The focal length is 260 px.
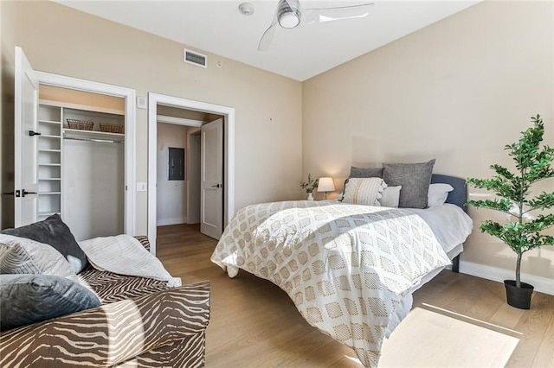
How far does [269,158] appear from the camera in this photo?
4.53 metres

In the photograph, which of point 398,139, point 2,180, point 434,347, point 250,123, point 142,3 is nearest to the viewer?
point 434,347

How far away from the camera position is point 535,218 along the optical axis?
96.0 inches

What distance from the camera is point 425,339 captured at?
169 centimetres

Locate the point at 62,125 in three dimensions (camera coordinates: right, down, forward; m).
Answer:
(-3.15, -0.86, 3.82)

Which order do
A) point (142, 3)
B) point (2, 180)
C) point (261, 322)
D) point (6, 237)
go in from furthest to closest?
1. point (142, 3)
2. point (2, 180)
3. point (261, 322)
4. point (6, 237)

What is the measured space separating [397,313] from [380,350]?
225mm

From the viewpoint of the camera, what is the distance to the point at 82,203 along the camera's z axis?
4.08m

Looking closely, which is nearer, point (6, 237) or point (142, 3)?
point (6, 237)

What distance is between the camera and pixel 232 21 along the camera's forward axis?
10.0 ft

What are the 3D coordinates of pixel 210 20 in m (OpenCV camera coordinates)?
(-0.78, -1.92, 3.04)

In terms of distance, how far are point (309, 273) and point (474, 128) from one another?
2.53m

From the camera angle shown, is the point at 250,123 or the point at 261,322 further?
the point at 250,123

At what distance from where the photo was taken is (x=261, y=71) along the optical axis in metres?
4.38

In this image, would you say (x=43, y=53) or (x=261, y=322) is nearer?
(x=261, y=322)

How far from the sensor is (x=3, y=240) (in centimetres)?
113

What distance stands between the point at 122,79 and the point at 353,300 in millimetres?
3437

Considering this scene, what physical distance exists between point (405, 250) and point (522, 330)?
1.01 m

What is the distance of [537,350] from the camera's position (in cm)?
159

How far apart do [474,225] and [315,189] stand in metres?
2.37

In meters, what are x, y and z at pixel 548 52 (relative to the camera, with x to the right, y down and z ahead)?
(2.49, -1.21, 2.39)

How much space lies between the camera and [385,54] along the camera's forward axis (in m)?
3.60

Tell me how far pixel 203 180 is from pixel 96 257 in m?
3.20
